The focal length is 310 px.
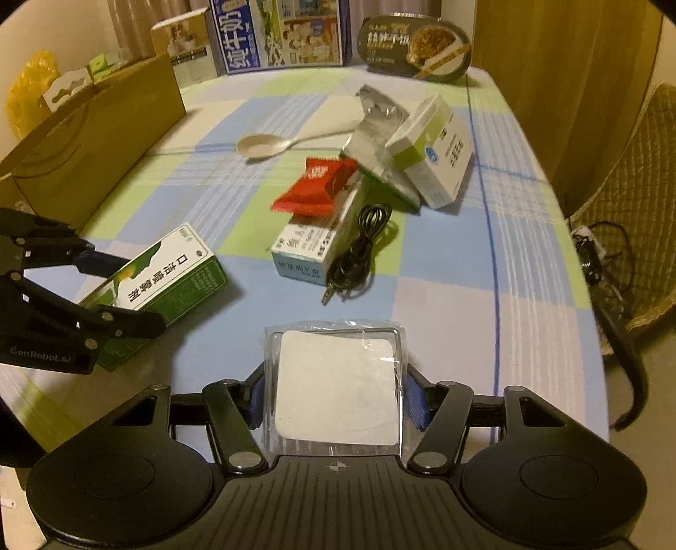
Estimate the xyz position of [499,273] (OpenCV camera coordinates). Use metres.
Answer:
(0.126, -0.014, 0.223)

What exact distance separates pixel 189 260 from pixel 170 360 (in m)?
0.071

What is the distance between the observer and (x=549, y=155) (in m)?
0.660

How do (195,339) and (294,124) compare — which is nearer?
(195,339)

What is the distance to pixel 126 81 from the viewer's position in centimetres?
29.5

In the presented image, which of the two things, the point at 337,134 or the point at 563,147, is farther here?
the point at 563,147

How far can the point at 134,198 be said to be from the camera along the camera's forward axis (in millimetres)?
320

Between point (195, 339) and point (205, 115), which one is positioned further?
point (205, 115)

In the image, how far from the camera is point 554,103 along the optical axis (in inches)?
21.17

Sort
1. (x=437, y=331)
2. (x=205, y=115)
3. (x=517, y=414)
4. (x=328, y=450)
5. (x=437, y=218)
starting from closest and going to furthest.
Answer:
(x=517, y=414) < (x=328, y=450) < (x=437, y=331) < (x=437, y=218) < (x=205, y=115)

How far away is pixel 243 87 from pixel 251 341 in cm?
53.8

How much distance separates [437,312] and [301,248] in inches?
3.98

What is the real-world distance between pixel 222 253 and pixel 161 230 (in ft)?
0.290

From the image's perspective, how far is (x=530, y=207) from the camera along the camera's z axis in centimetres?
26.7

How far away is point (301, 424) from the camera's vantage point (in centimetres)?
10.8

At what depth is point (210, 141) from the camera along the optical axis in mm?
379

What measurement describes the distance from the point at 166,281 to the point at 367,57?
0.553 meters

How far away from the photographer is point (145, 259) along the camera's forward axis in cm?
19.7

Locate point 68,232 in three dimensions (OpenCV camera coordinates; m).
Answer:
(-0.195, -0.043, 0.165)

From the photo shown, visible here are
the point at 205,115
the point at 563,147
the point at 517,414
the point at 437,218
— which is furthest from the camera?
the point at 563,147

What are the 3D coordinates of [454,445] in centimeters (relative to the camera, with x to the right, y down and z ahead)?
(2.6, 3.4, 6.1)

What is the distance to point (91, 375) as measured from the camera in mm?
188

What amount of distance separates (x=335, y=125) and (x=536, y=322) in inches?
12.92
